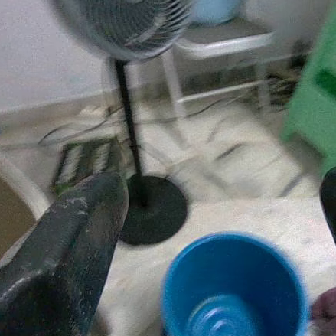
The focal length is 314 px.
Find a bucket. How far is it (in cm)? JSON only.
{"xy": [230, 304], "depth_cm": 79.3}
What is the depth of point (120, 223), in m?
0.10
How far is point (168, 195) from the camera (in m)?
1.01
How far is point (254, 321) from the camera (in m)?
0.76
